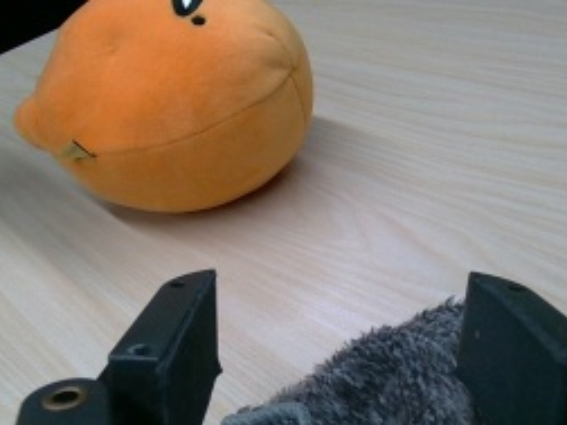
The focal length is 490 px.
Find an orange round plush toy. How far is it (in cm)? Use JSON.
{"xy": [167, 106], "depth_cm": 21.3}
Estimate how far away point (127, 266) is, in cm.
25.4
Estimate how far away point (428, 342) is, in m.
0.142
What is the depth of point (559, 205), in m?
0.232
